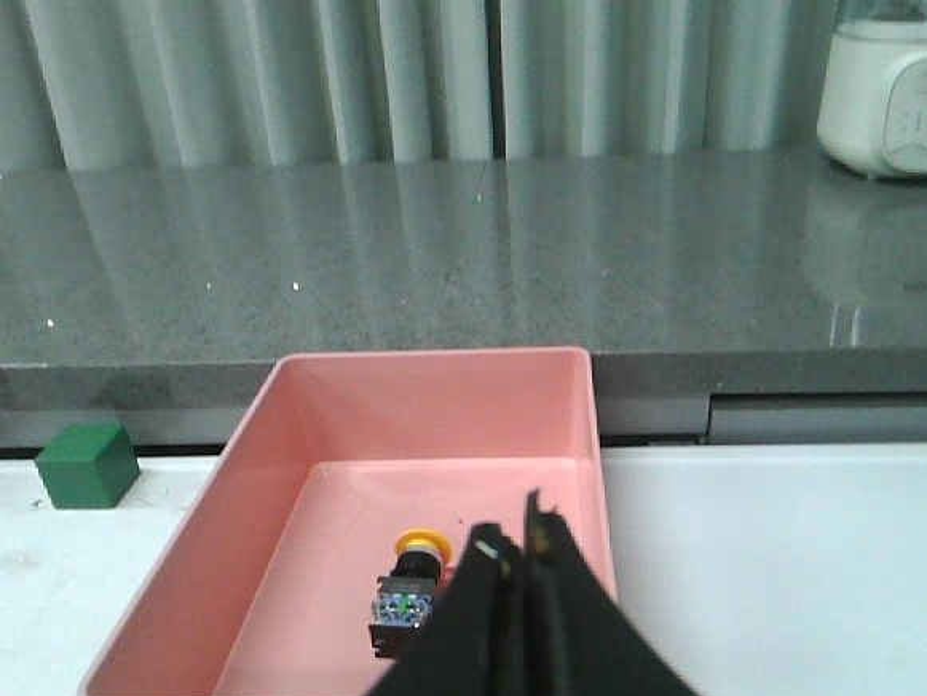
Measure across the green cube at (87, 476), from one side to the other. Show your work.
Real span ≈ 6.4 cm
Edge pixels: (87, 425), (87, 506)
Span in the image = 506 − 425 = 81 px
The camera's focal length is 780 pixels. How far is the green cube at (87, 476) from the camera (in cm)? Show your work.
Depth = focal length × real span ÷ span in the image = 780 × 6.4 ÷ 81 = 61.6 cm
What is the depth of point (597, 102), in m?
1.124
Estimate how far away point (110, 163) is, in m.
1.220
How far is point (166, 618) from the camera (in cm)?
41.3
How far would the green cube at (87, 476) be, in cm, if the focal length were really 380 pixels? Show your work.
Depth = focal length × real span ÷ span in the image = 380 × 6.4 ÷ 81 = 30.0 cm
